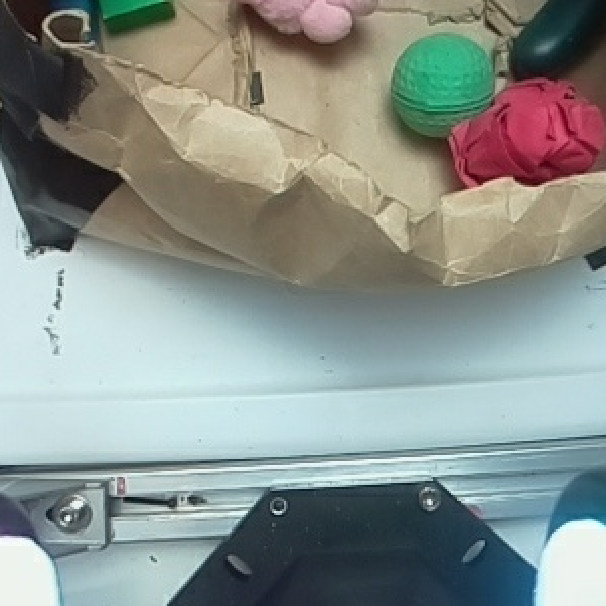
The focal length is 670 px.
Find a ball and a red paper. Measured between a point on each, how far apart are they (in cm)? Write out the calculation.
Ball: pixel (443, 83), depth ≈ 26.1 cm
Red paper: pixel (528, 131), depth ≈ 25.2 cm
Offset across the image ≈ 3.7 cm
Depth offset = 26.1 - 25.2 = 0.9 cm
Distance = √(offset across the image² + depth offset²) = √(3.7² + 0.9²) = 3.8 cm
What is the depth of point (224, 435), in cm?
28.0
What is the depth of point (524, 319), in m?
0.282
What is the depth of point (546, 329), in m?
0.282
